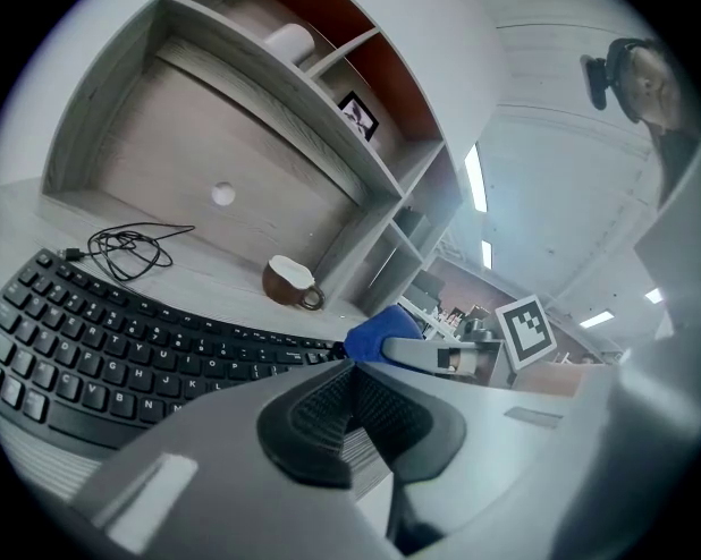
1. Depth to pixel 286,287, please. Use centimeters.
29.5 centimeters
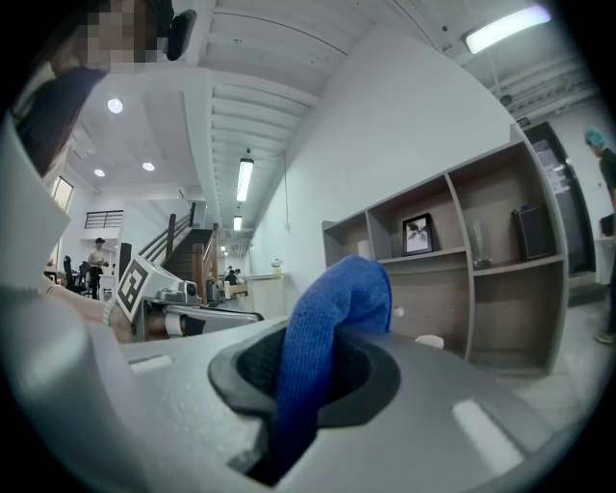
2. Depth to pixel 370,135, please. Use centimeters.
68.1 centimeters
